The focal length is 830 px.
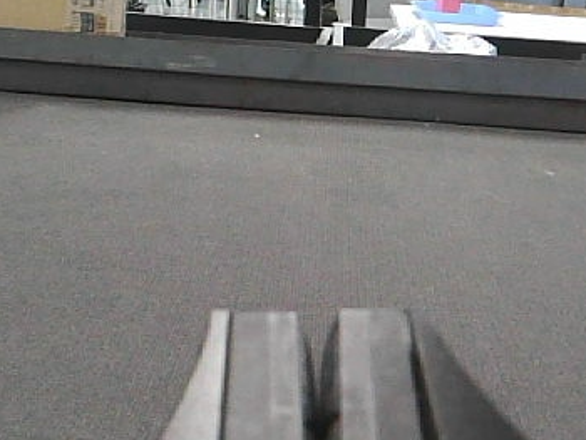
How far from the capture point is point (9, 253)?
0.559 meters

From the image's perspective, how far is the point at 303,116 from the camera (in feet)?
3.090

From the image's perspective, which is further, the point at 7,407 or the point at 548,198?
the point at 548,198

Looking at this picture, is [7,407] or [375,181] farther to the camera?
[375,181]

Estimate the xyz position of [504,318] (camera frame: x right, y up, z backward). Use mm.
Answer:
(129, -60, -511)

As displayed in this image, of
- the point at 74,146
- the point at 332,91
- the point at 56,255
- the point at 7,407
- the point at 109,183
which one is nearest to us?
the point at 7,407

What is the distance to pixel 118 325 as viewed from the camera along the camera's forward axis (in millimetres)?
475

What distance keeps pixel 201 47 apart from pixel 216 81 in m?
0.043

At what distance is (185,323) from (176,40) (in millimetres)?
554

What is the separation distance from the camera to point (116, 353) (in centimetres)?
44.6

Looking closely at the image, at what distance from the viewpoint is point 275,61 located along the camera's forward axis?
3.066 feet

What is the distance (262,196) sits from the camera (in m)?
0.689

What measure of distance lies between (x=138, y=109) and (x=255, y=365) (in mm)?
858

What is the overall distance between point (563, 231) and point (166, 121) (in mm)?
438

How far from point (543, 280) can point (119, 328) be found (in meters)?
0.281

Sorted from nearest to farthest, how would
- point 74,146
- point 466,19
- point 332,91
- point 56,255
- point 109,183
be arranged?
point 56,255, point 109,183, point 74,146, point 332,91, point 466,19

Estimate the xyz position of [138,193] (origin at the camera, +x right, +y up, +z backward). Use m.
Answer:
(-0.125, 0.022, -0.678)

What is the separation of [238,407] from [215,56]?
0.875 metres

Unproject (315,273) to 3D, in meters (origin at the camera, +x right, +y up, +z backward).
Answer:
(0.015, -0.035, -0.553)

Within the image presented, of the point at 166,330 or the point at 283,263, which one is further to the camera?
the point at 283,263

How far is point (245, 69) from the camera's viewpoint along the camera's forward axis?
94.1cm

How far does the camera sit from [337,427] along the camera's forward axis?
9.2 cm

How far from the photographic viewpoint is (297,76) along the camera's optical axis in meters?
0.939
